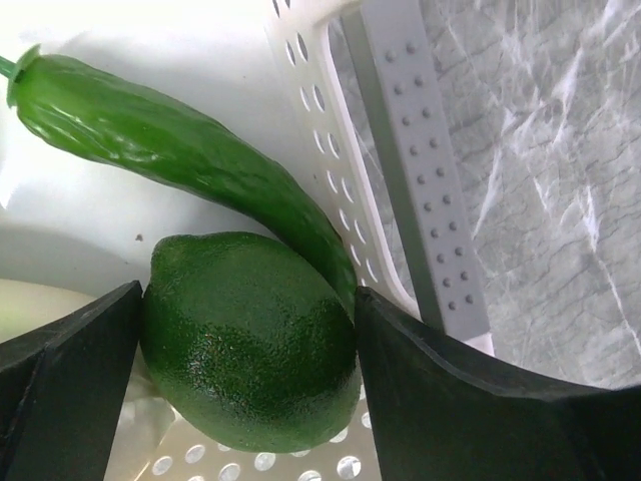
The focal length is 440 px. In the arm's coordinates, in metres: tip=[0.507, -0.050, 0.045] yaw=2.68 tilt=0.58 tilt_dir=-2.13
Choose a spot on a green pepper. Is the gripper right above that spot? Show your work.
Green pepper: at (99, 115)
Going straight down, the gripper lands at: (245, 293)
Offset right in the image ≈ -0.044 m
Offset up in the image ≈ 0.059 m
Image right, in the arm's axes = (cos(yaw), sin(yaw)) = (cos(2.68), sin(2.68)) = (-0.895, 0.445)
Image up, in the arm's axes = (-sin(yaw), cos(yaw)) = (-0.445, -0.895)
Move = offset right * image right + offset up * image up = -0.044 * (-0.895, 0.445) + 0.059 * (-0.445, -0.895) = (0.013, -0.072) m
Target = tip + move = (0.507, -0.050) + (0.013, -0.072) = (0.520, -0.122) m
Length of the move = sqrt(0.013^2 + (-0.072)^2) = 0.073 m
Lined up (within 0.02 m)? 0.073 >= 0.02, so no
